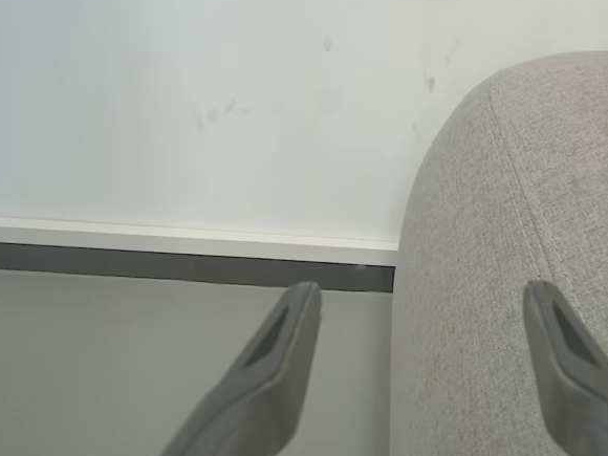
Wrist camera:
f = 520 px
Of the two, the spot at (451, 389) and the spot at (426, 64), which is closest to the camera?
spot at (451, 389)
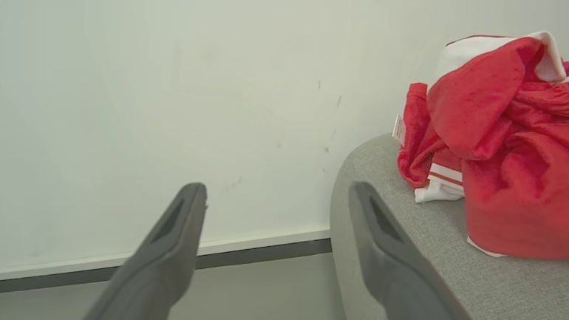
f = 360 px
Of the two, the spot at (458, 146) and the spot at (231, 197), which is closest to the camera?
spot at (458, 146)
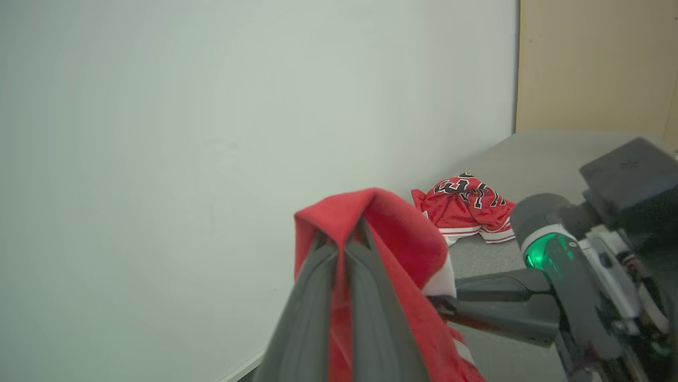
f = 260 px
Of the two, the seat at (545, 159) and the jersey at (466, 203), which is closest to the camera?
jersey
